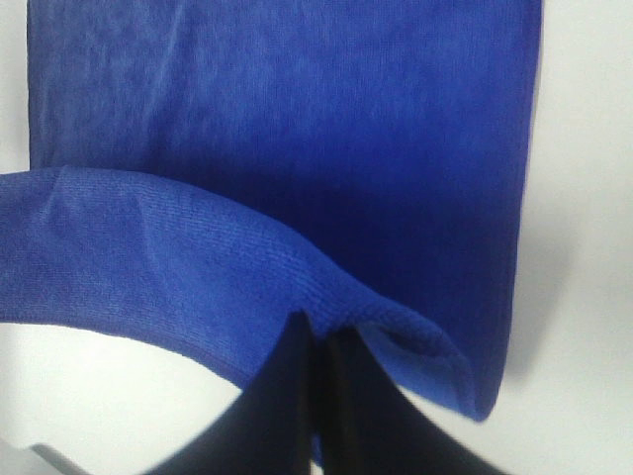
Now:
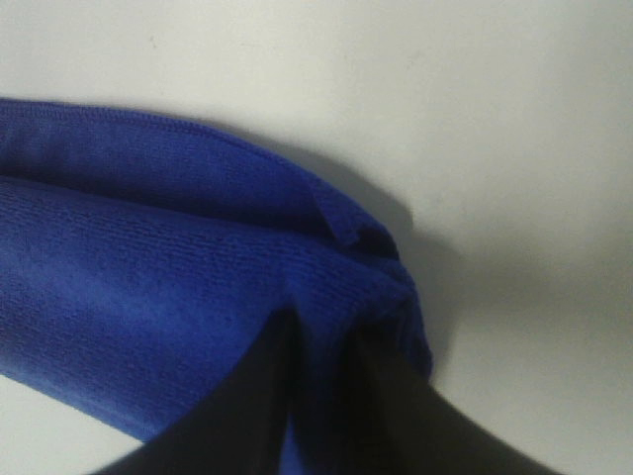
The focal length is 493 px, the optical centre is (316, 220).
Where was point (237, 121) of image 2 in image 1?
out of view
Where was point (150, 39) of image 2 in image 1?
out of view
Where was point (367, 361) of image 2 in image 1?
on the gripper
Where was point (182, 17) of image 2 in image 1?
out of view
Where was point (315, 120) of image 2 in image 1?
out of view
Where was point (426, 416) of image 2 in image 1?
on the gripper
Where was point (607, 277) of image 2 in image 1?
out of view
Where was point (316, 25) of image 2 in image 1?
out of view
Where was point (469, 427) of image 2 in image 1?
on the gripper
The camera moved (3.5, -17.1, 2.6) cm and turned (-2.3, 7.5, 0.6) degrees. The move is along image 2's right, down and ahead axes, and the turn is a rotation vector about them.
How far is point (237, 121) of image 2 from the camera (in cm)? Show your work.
Same point in image 1: out of view, so can't triangulate
Estimated depth ≈ 16.0 cm
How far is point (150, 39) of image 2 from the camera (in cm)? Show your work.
Same point in image 1: out of view, so can't triangulate
Estimated depth ≈ 16.8 cm
